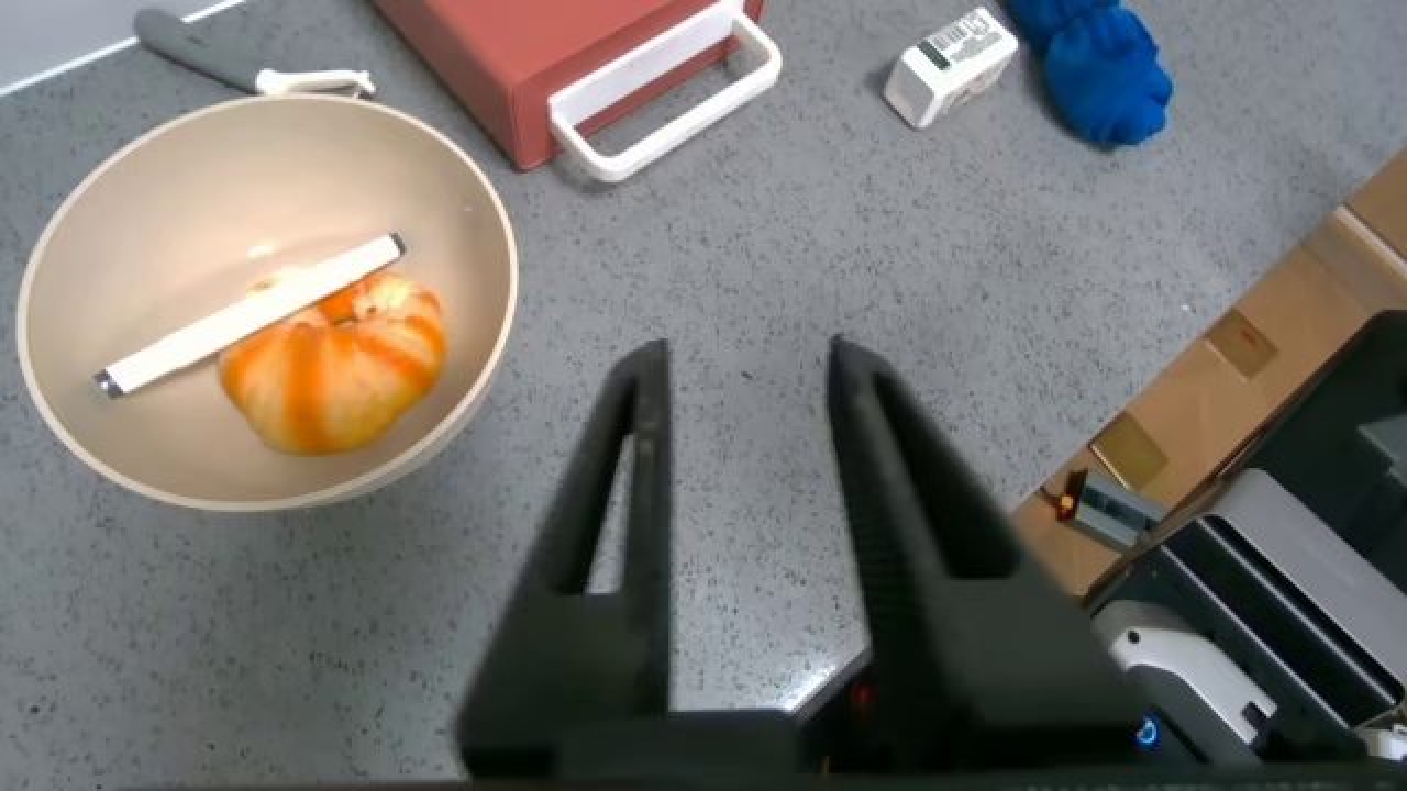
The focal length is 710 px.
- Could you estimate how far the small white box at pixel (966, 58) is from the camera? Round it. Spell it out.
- Forty-seven centimetres
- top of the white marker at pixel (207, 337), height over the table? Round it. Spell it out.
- Seven centimetres
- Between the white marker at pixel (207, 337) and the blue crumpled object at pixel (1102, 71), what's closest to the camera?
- The white marker
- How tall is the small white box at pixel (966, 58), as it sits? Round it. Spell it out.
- Four centimetres
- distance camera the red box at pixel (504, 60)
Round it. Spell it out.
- Thirty-seven centimetres
